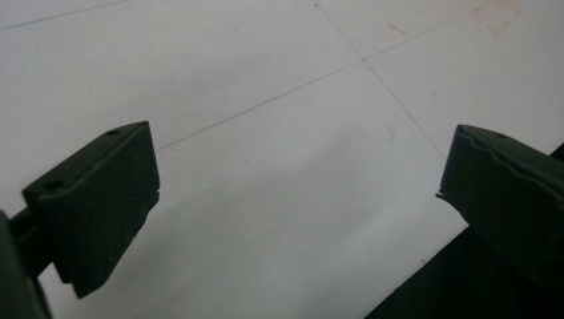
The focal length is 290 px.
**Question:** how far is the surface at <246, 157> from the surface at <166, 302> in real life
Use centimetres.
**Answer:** They're about 6.8 cm apart.

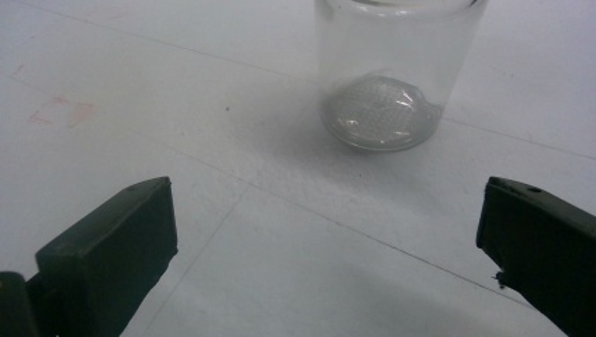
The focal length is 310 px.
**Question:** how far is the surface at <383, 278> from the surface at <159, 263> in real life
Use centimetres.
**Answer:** They're about 10.0 cm apart.

